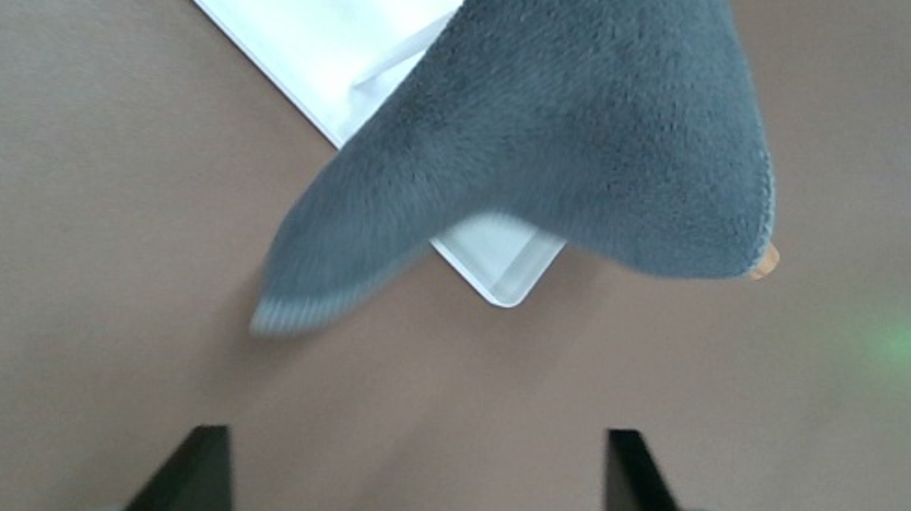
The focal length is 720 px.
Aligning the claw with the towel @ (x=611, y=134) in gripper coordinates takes 2.0 inches right and 2.8 inches up.
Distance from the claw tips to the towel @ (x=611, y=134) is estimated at 3.8 inches.
